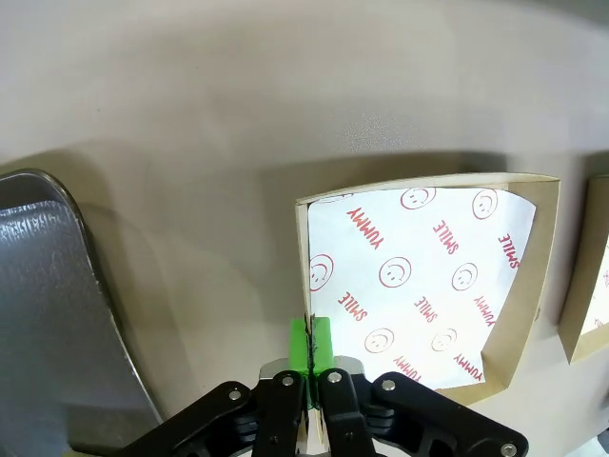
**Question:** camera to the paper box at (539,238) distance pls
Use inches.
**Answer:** 5.9 in

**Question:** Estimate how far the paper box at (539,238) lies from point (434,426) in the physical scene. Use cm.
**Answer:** 12.4 cm

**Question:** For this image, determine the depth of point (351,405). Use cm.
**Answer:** 8.6 cm

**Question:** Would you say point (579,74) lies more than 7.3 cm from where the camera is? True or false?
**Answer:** True

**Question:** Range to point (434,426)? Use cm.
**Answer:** 7.8 cm

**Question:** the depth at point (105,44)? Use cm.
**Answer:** 12.1 cm

